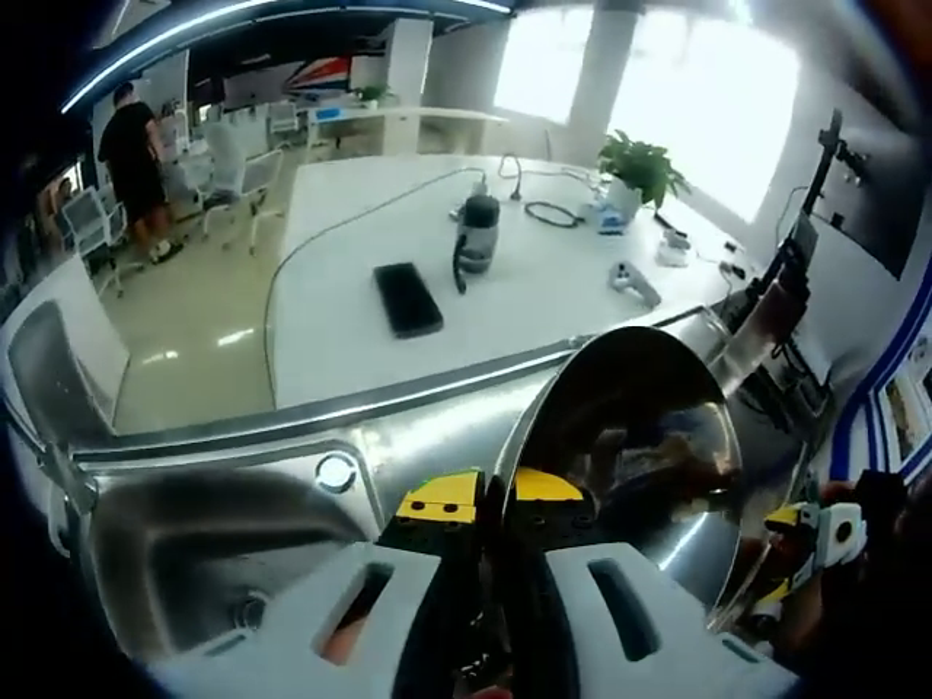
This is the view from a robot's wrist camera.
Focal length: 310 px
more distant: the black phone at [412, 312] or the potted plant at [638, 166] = The potted plant.
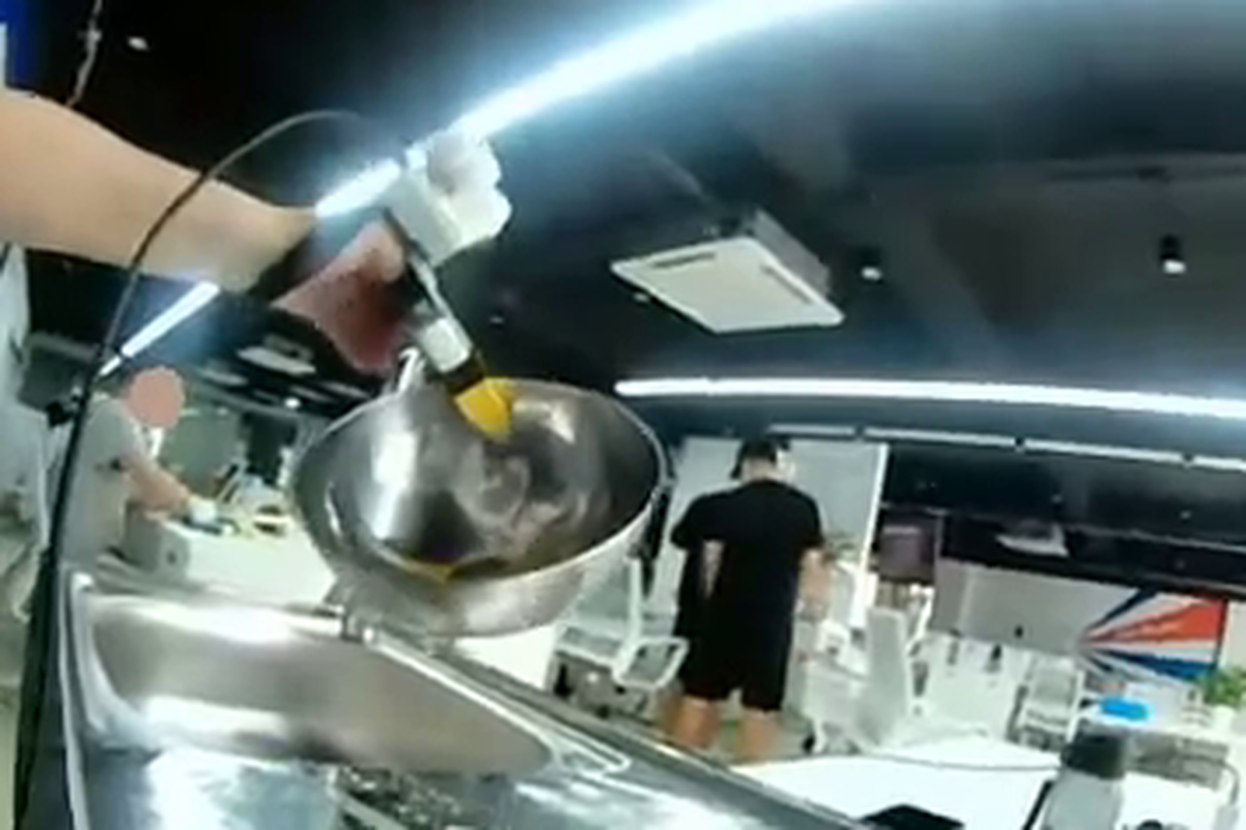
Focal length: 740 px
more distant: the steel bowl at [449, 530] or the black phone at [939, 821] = The black phone.
